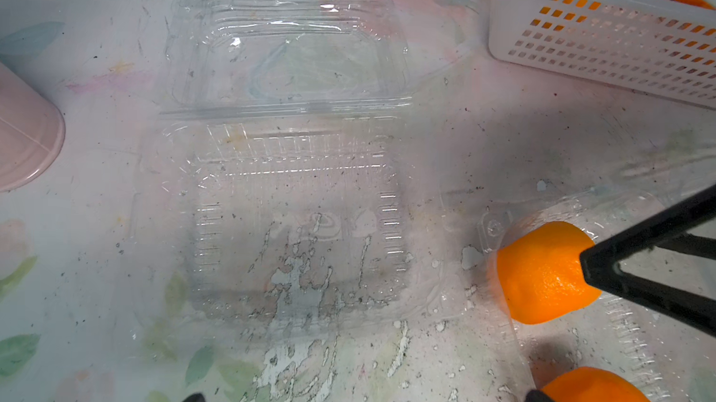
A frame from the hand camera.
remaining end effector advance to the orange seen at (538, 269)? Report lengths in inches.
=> Approximately 4.3in.
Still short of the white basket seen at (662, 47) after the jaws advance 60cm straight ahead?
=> no
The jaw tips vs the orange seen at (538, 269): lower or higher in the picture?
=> In the picture, the jaw tips appear lower than the orange seen at (538, 269).
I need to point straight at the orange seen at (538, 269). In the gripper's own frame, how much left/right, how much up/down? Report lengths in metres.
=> Move 0.113m right and 0.036m down.
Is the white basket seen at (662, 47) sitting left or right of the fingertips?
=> For the white basket seen at (662, 47), it's right.
